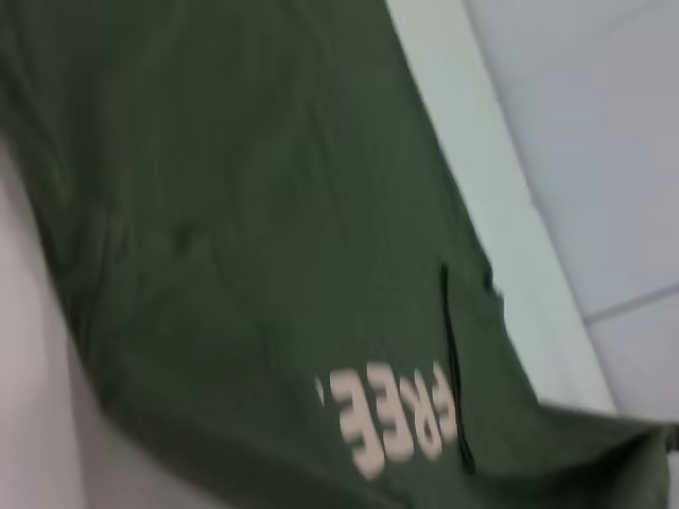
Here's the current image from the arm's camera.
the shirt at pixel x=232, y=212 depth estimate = 34.1cm
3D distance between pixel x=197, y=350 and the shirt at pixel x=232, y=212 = 9.0cm
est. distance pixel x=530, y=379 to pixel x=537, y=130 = 48.2cm
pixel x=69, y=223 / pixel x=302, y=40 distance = 30.7cm
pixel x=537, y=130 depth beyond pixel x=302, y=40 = 47.9cm
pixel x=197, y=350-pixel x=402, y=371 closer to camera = pixel x=197, y=350
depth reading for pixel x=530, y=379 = 63.3cm
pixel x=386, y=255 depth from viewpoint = 47.2cm
